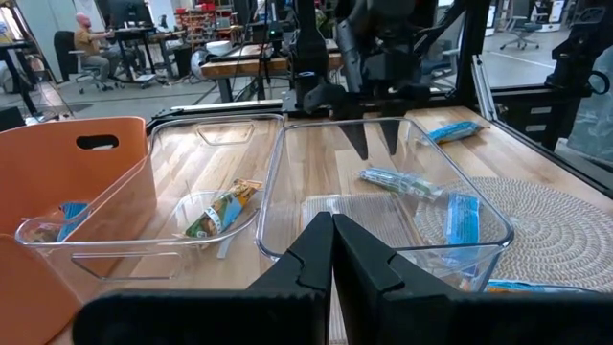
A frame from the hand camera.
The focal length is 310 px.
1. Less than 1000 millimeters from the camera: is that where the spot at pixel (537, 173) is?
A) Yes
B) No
A
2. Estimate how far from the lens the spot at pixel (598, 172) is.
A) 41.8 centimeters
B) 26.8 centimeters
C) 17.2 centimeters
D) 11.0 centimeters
A
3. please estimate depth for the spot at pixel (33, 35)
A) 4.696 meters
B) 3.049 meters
B
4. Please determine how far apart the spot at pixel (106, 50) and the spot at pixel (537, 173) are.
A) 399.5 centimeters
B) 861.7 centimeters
A
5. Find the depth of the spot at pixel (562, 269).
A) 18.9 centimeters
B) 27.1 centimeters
B
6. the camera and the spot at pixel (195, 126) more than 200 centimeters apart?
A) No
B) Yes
A
